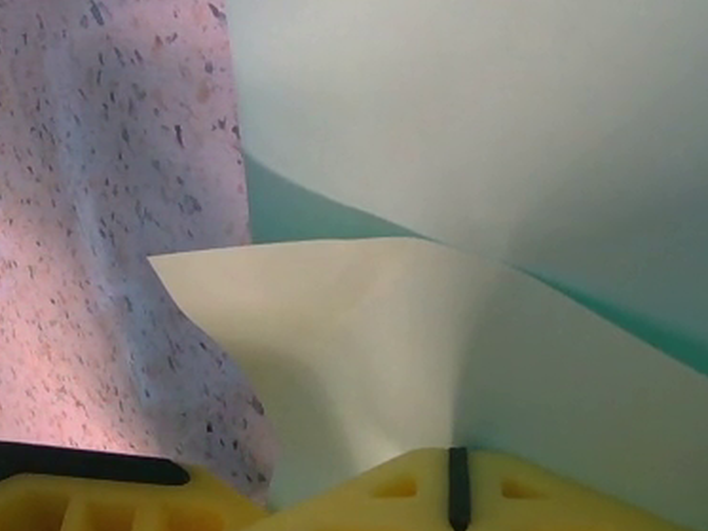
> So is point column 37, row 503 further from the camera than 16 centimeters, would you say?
no
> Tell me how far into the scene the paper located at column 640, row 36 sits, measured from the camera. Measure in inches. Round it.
approx. 2 inches
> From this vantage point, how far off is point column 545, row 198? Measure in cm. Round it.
approx. 7 centimeters
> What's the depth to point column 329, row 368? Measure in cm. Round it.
approx. 11 centimeters
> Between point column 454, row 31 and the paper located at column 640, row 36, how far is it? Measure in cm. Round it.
approx. 2 centimeters
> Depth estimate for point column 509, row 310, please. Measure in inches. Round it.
approx. 3 inches
